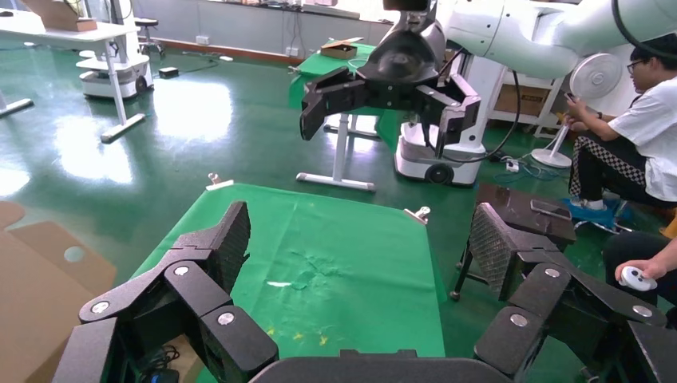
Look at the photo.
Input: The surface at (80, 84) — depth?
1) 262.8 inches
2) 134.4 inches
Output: 2
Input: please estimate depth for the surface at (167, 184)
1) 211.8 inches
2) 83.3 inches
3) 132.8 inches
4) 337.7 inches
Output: 2
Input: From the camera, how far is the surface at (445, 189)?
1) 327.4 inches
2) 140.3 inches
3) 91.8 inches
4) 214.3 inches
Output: 3
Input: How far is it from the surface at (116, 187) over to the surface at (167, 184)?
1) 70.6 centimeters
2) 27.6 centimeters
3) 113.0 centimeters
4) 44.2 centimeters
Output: 2
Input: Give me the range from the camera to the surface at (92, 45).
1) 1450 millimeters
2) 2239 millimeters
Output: 2
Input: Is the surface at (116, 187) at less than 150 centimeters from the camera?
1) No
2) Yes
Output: 1
